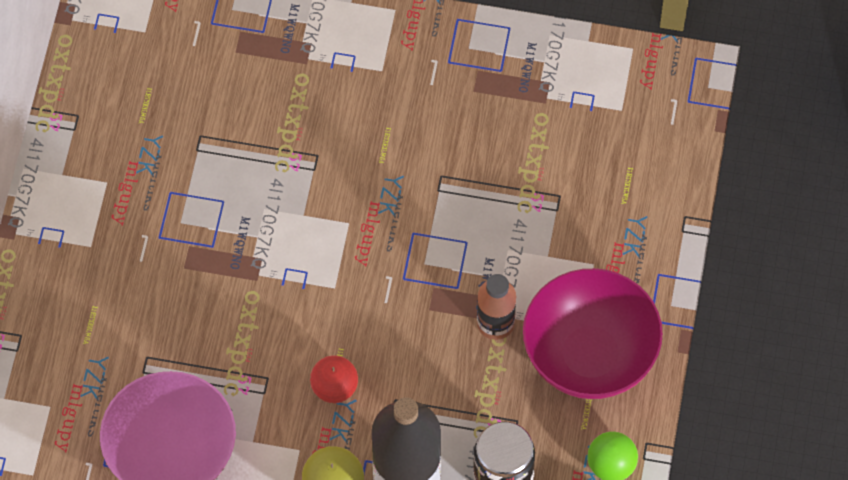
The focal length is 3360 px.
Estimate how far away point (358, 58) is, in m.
4.74
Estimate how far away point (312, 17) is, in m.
4.76
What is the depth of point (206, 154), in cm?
467.1
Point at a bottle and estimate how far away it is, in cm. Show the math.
Position in the image: (496, 307)
Opposite edges: (477, 307), (515, 307)
Size in pixels = 515 − 477 = 38 px
Real size ≈ 5.1 cm
Distance from the camera = focal length × real size ÷ size in pixels = 3360 × 5.1 ÷ 38 = 450.9 cm
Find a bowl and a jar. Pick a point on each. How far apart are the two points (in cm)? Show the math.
Bowl: at (168, 429), depth ≈ 449.1 cm
Jar: at (504, 453), depth ≈ 437.7 cm
Gap in the image plane ≈ 44.7 cm
Depth gap = 449.1 − 437.7 = 11.4 cm
Distance = √(gap in the image plane² + depth gap²) = √(44.7² + 11.4²) = 46.1 cm
